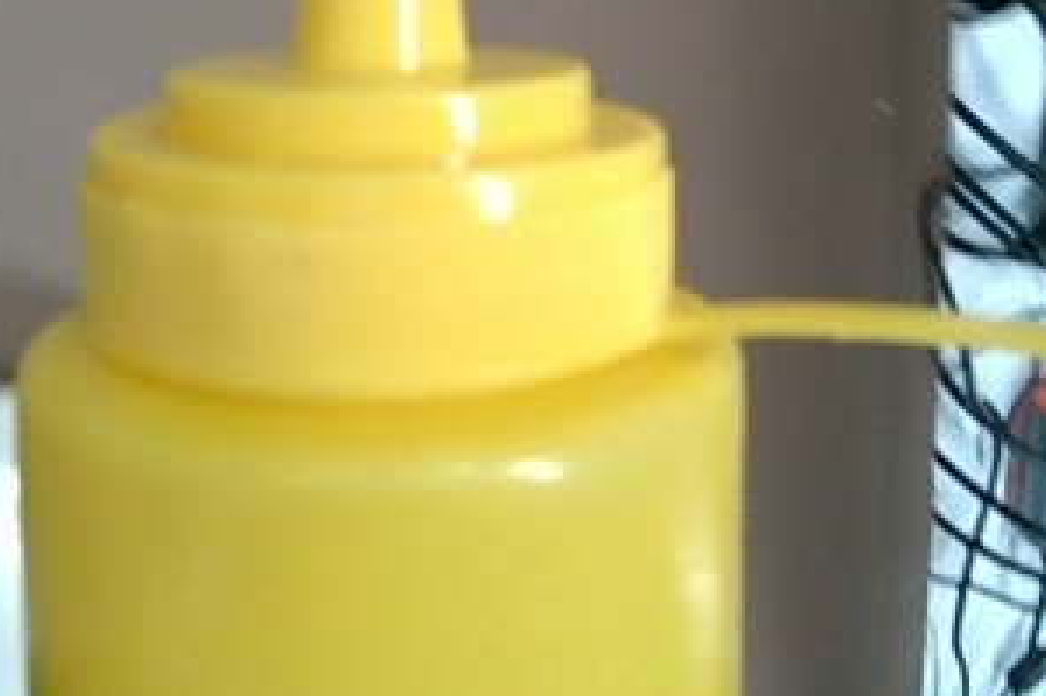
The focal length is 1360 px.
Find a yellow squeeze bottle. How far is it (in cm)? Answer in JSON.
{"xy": [383, 452], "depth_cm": 8.0}
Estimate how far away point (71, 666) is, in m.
0.086
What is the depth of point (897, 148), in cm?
51.6
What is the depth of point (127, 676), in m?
0.083
